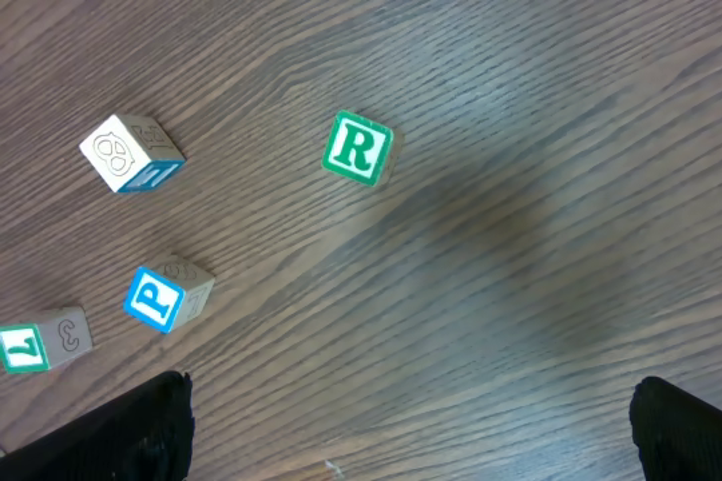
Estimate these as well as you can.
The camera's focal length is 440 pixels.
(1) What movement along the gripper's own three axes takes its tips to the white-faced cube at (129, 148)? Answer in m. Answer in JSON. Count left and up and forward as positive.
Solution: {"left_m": 0.152, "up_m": 0.021, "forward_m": 0.147}
